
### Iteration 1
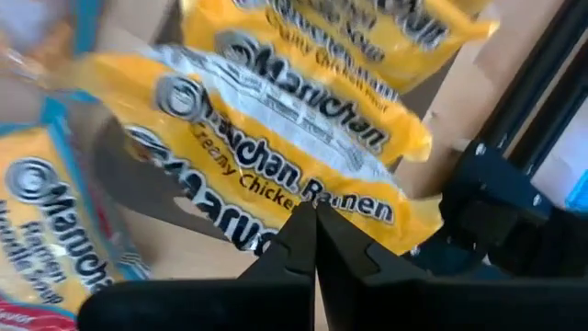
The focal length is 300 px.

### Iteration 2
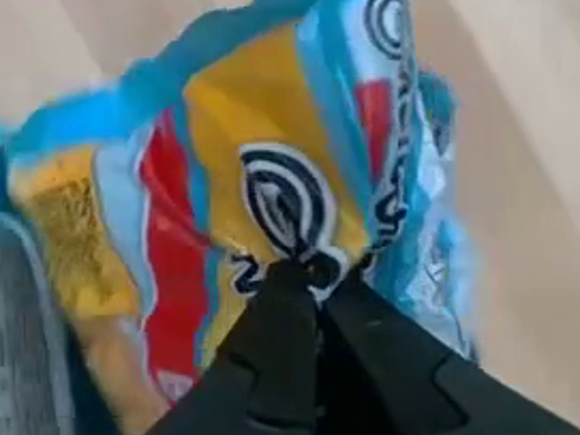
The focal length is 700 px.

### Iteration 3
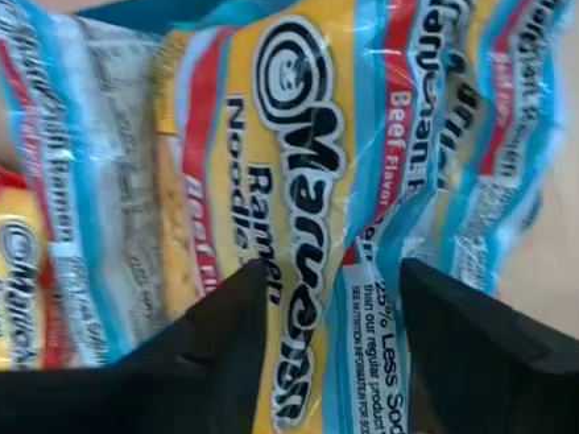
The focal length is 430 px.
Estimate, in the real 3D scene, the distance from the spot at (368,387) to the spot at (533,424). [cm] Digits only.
6.6
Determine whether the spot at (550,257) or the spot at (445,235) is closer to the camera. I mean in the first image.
spot at (550,257)
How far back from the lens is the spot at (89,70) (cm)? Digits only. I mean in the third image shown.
13.0
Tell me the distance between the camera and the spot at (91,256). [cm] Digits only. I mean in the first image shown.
16.8
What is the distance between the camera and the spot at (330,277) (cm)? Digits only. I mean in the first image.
8.4
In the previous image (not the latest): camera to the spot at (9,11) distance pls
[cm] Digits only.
25.1
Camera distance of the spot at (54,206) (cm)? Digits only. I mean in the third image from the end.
15.7
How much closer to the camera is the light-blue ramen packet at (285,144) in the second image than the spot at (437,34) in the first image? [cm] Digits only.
3.2
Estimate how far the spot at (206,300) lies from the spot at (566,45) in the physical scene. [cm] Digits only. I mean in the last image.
23.0
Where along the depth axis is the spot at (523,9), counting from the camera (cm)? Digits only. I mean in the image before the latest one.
30.9
